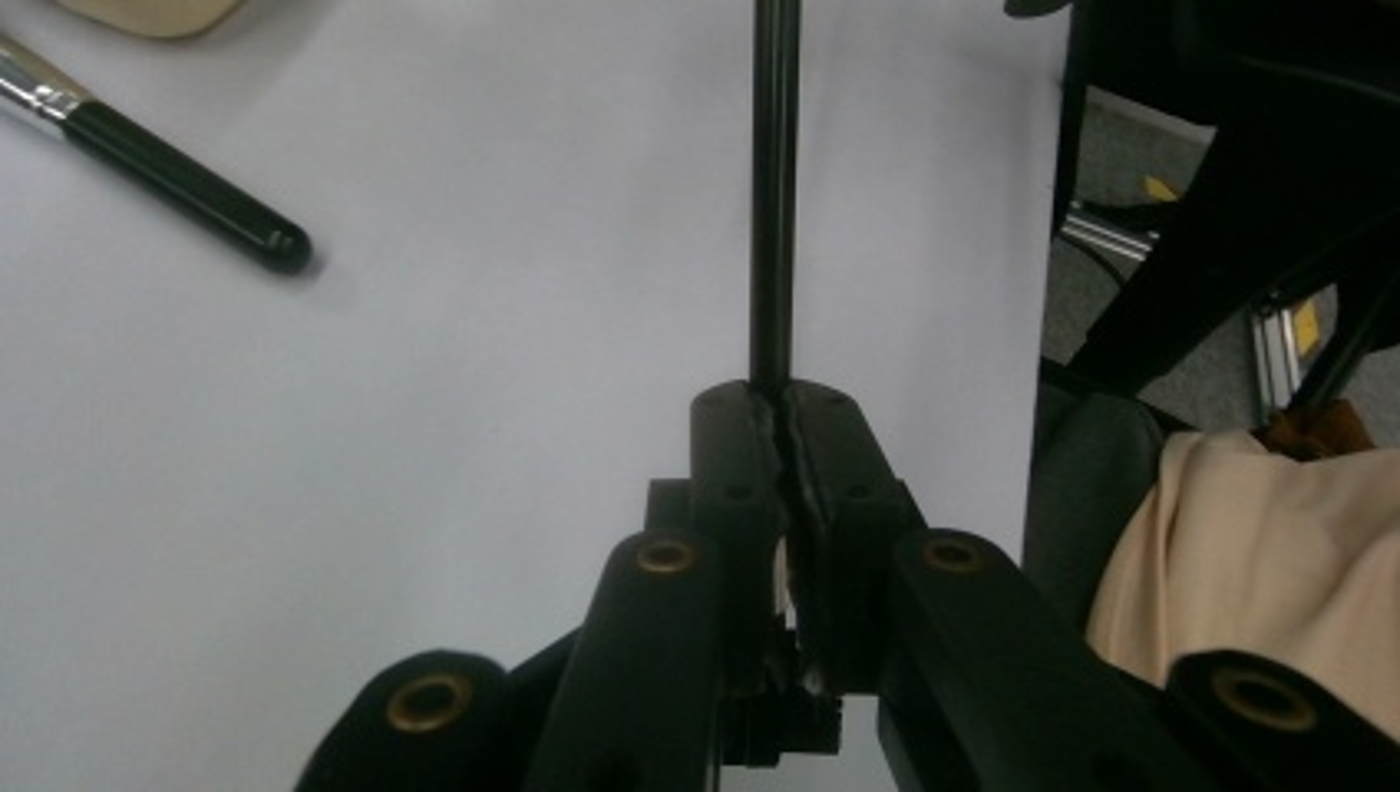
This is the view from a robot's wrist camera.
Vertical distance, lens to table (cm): 20.5
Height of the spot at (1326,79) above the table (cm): 6.2
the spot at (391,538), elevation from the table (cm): 0.0
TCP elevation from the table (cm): 10.4
